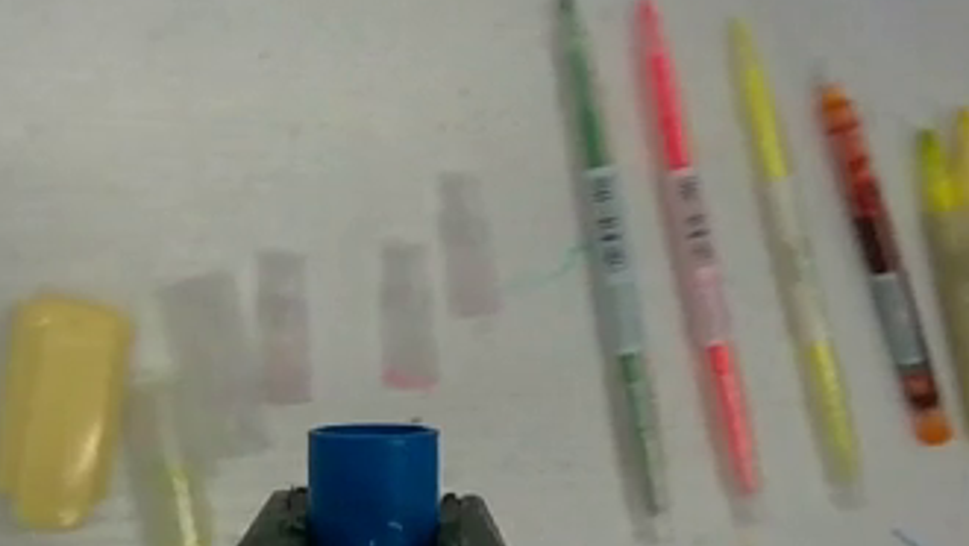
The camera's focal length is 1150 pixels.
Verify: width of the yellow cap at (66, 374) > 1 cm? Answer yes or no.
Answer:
Yes
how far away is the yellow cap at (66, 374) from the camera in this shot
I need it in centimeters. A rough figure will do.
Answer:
Along the camera's viewing axis, the yellow cap at (66, 374) is 22 cm out.
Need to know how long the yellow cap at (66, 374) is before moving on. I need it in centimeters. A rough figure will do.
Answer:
The longest visible dimension of the yellow cap at (66, 374) is 4 cm.
